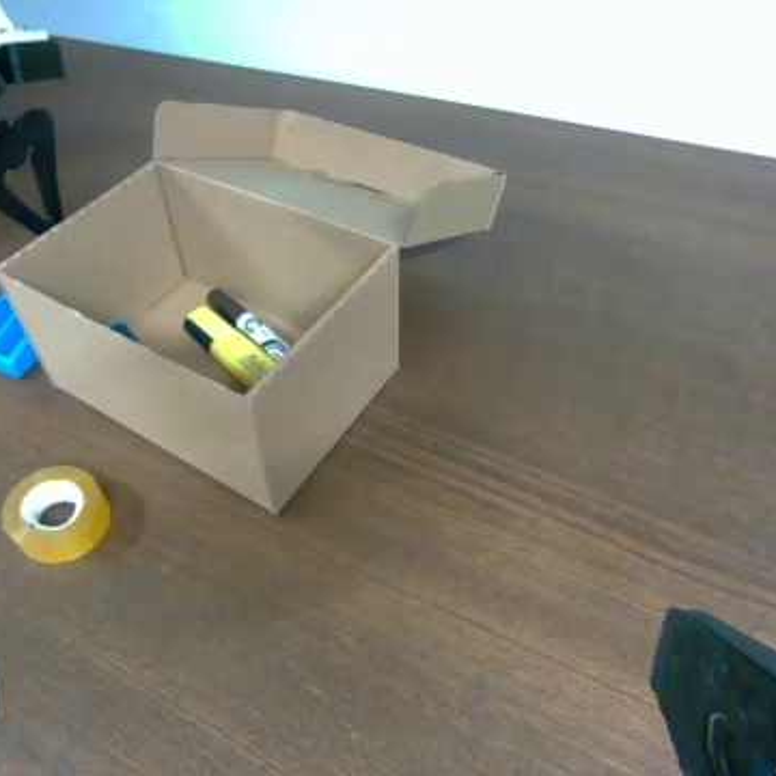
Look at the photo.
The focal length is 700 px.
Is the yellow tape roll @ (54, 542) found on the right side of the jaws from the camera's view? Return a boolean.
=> false
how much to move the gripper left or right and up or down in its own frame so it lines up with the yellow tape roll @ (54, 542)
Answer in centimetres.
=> 15.1 centimetres to the left, then 16.5 centimetres down
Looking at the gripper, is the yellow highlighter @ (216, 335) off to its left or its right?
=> left
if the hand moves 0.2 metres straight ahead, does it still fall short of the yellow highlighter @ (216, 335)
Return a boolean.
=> true
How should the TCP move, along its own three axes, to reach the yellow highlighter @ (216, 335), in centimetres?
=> 7.9 centimetres to the left, then 9.6 centimetres down, then 37.6 centimetres forward
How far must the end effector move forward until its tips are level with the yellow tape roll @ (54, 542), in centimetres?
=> about 23.9 centimetres
